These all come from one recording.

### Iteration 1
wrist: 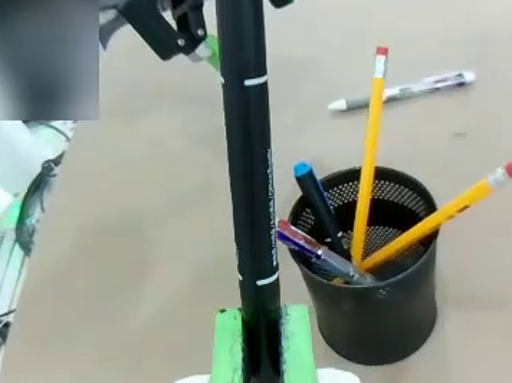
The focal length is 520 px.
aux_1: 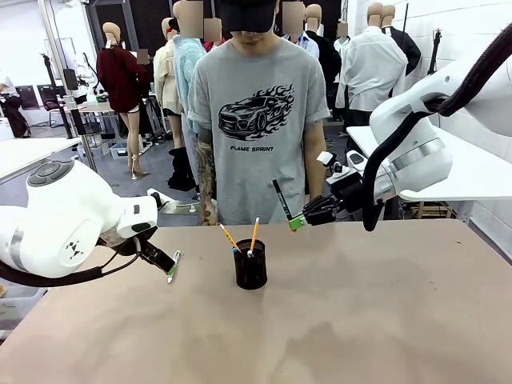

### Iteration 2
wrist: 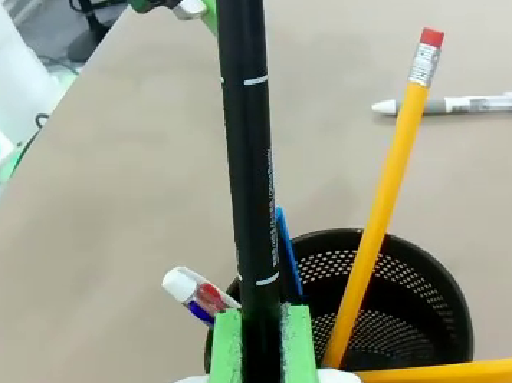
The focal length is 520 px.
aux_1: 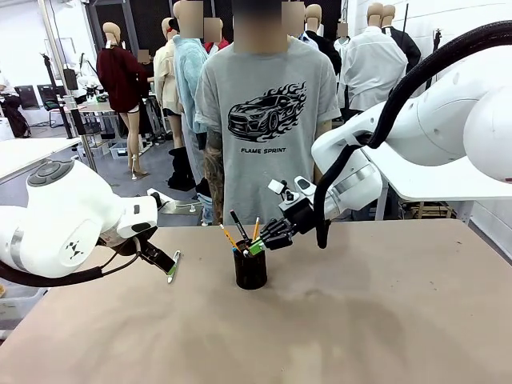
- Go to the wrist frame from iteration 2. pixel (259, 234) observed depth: 11.5cm
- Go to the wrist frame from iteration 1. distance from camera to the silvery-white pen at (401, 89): 46.7cm
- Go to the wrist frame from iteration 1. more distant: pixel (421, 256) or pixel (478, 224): pixel (478, 224)
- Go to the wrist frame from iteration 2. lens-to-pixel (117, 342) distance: 28.0cm
